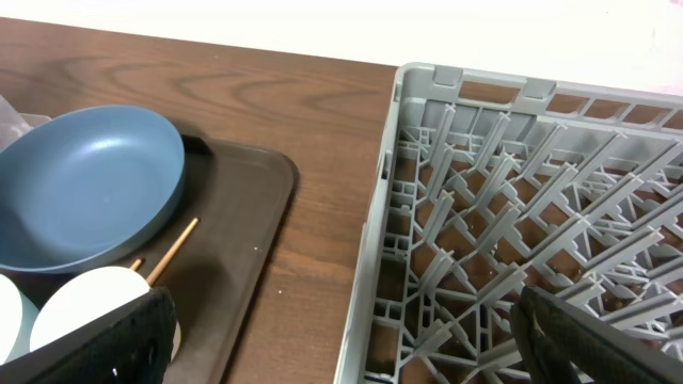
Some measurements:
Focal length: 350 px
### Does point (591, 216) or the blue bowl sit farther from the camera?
blue bowl

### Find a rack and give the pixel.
(512, 213)

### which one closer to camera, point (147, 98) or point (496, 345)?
point (496, 345)

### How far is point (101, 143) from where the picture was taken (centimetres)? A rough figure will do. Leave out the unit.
41

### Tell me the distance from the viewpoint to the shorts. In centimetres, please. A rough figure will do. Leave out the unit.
Shorts not visible.

